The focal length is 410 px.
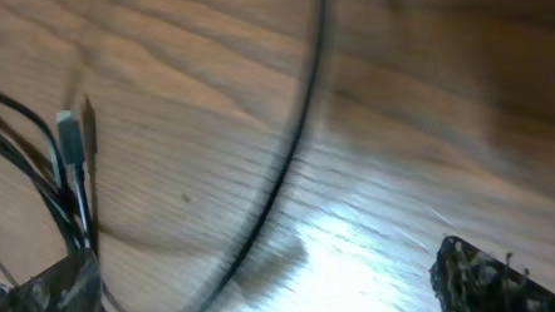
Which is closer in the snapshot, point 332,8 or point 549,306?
point 549,306

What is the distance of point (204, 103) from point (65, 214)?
0.359 ft

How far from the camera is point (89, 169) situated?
20.3 centimetres

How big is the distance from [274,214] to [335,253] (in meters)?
0.028

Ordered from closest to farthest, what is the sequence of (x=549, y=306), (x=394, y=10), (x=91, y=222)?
(x=549, y=306)
(x=394, y=10)
(x=91, y=222)

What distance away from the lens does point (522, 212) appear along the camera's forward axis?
127 mm

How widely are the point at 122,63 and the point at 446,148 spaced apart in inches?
5.57

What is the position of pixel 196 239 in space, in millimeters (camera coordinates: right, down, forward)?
(-36, 37, 180)

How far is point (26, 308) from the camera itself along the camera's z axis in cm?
6.9

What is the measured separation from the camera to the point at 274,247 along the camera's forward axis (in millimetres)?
165

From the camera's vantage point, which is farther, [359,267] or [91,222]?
[91,222]

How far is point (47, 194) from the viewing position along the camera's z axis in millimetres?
219

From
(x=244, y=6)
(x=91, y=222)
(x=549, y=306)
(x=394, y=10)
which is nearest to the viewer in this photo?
(x=549, y=306)

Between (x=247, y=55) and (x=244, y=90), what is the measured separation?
14mm

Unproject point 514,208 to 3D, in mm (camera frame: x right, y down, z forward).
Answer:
(72, 16, 128)

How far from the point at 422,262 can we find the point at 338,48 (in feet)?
0.258

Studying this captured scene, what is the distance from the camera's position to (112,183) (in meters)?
0.197

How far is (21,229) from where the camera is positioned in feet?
0.766

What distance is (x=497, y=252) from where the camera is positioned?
13.1 cm

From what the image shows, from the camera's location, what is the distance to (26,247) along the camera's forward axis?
9.22 inches

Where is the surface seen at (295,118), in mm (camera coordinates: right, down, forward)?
(7, -14, 152)

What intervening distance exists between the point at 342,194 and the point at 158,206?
3.42 inches

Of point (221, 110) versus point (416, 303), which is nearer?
point (416, 303)
